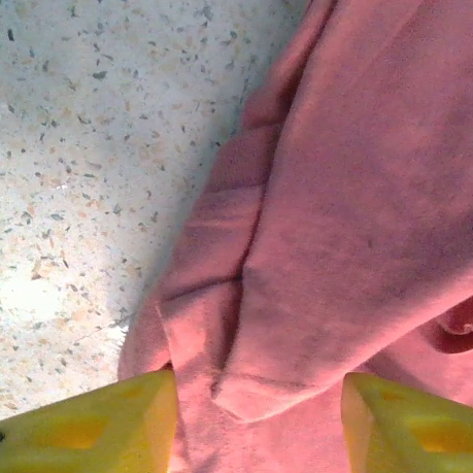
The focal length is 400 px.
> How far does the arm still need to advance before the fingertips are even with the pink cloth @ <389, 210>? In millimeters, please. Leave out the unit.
64
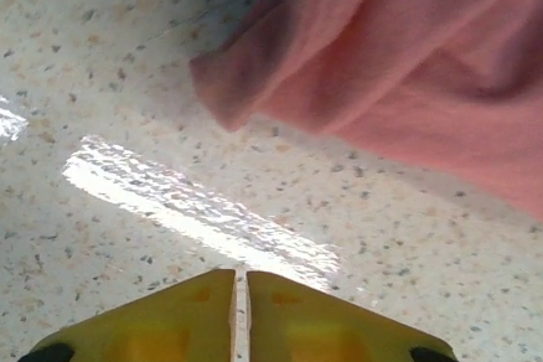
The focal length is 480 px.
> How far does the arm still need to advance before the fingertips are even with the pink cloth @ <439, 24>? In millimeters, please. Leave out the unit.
27
